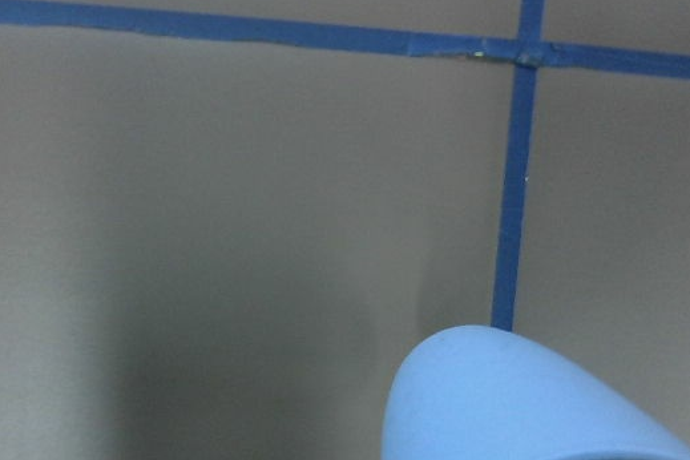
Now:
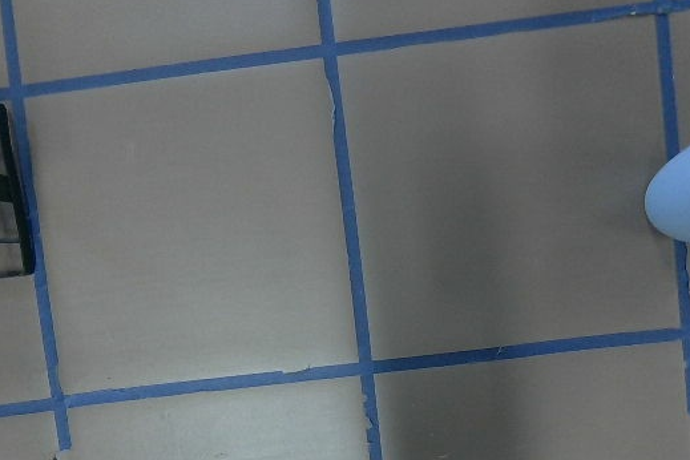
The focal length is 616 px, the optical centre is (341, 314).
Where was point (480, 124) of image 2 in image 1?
[178, 200]
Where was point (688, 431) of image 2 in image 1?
out of view
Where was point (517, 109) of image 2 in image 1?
[250, 186]
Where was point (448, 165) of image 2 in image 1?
[108, 265]
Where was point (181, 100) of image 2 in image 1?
out of view
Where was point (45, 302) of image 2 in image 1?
out of view
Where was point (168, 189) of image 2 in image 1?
out of view
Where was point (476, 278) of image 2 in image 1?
out of view
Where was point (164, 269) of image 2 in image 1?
out of view
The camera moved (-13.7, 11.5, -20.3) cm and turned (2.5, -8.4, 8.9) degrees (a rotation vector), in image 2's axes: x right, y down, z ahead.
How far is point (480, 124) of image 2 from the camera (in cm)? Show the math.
Match in image 1: (178, 200)
Lens distortion: small
With the camera's turn undone = (178, 200) rotated by (-2.5, 8.4, -8.9) degrees = (259, 249)
Shift in x = 259 − 480 = -221 px
Pixels from centre = 259 − 341 = -82 px
Depth = (focal length × move right − pixels from centre × move ahead) / shift = (616 × (-13.7) − (-82) × (-20.3)) / (-221) = (-8439.2 − 1664.6) / (-221) = -10103.8 / (-221) = 45.7 cm
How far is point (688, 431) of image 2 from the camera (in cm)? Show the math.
Match in image 1: out of view, so can't triangulate
Depth by eye ≈ 46.4 cm
